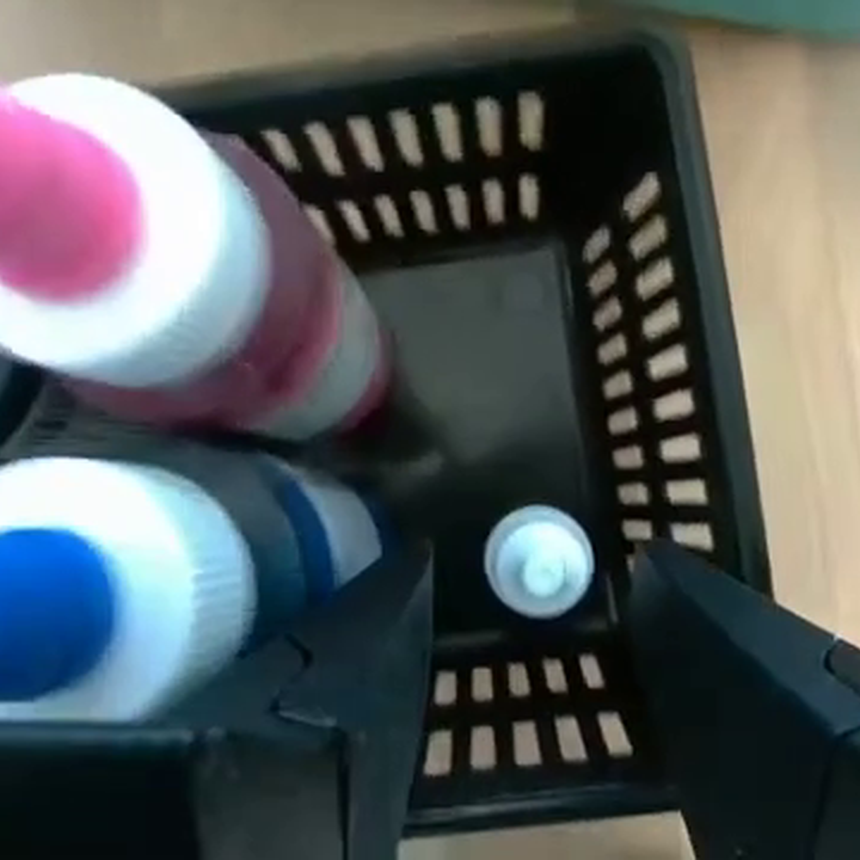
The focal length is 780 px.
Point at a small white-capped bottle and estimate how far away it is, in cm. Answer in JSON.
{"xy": [538, 567], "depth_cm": 11.8}
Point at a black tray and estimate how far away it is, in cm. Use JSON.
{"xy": [646, 359], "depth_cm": 13.0}
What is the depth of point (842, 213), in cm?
16.3
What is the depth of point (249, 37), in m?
0.17
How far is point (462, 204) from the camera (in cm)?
15.0
